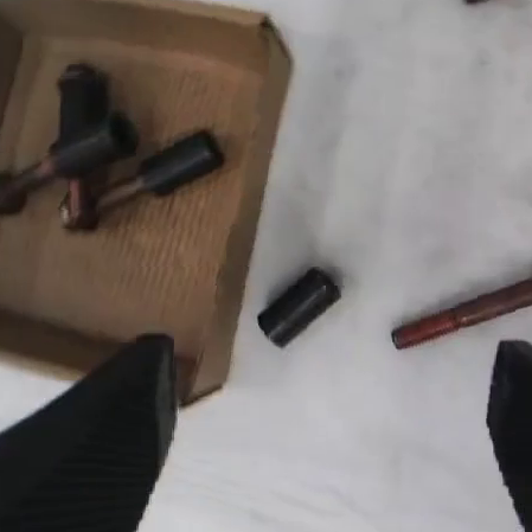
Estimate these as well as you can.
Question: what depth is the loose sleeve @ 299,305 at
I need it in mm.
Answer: Approximately 245 mm.

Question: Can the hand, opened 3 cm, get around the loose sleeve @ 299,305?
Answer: Yes.

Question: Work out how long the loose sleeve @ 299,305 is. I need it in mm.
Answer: My estimate is 38 mm.

